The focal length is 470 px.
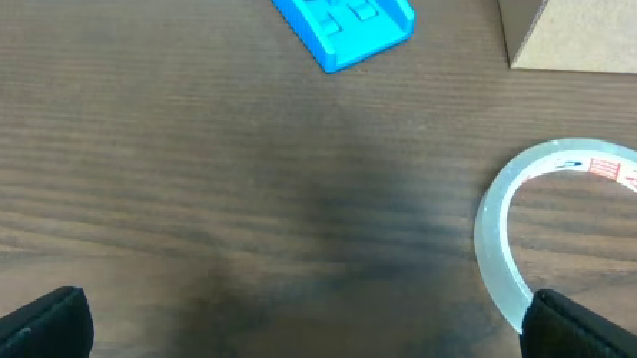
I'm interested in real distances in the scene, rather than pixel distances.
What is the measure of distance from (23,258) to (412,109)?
18.2 cm

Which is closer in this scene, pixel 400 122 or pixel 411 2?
pixel 400 122

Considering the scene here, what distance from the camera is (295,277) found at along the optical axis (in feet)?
0.61

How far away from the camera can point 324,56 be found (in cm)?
22.2

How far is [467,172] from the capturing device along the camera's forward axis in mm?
206

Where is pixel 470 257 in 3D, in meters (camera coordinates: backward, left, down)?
(-0.189, -0.060, 0.031)

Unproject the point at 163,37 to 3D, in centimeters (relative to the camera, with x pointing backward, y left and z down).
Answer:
(-24.4, 8.4, -7.6)

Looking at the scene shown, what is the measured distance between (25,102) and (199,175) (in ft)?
0.34

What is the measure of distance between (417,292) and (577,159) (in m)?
0.09

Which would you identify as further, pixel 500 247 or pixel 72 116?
pixel 72 116

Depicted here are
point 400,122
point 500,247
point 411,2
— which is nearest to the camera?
point 500,247

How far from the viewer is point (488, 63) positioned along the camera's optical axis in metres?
0.23

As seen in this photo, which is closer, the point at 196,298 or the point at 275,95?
the point at 196,298

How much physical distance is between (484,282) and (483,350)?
25 mm

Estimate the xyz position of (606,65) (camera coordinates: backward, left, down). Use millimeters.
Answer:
(-227, -140, -56)

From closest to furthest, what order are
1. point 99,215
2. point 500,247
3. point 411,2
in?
point 500,247, point 99,215, point 411,2

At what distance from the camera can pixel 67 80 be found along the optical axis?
231 millimetres

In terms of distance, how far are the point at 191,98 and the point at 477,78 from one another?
0.465ft

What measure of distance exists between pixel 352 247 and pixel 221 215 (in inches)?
2.24

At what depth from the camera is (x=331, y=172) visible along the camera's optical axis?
0.21m

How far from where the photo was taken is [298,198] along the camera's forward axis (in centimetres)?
20.1

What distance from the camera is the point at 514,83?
22.7 centimetres

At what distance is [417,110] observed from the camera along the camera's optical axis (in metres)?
0.22
